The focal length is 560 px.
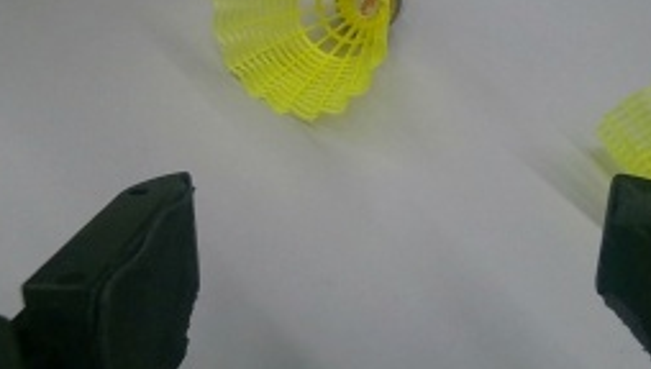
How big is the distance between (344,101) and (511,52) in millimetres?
103

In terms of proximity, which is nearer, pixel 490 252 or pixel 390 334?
pixel 390 334

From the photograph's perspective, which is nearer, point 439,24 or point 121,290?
point 121,290

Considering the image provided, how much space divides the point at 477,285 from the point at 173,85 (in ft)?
0.385

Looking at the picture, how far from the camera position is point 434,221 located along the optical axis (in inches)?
6.91

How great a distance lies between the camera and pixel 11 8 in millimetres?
194

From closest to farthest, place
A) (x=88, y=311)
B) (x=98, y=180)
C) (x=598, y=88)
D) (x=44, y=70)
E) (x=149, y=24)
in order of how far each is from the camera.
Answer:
(x=88, y=311) < (x=98, y=180) < (x=44, y=70) < (x=149, y=24) < (x=598, y=88)

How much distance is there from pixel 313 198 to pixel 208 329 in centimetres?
5.1

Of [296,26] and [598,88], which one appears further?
[598,88]

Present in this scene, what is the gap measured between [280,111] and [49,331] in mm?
133

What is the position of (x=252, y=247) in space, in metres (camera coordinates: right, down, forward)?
(-0.020, 0.017, 0.156)

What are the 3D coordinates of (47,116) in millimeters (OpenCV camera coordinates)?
(-83, -20, 169)

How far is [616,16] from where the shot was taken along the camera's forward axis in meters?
0.292

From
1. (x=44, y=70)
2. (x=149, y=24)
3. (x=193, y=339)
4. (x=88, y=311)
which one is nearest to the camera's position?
(x=88, y=311)

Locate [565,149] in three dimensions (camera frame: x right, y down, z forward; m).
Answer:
(0.093, -0.014, 0.212)

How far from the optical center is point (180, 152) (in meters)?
0.171

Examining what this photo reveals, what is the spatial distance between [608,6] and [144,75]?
9.87 inches

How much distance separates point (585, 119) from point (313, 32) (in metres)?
0.119

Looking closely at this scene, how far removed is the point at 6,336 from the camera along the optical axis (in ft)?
0.204

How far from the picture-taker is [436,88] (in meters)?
0.218

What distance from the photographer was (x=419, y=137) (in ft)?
0.651

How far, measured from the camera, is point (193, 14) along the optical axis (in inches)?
8.40

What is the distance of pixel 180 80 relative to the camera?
0.624ft
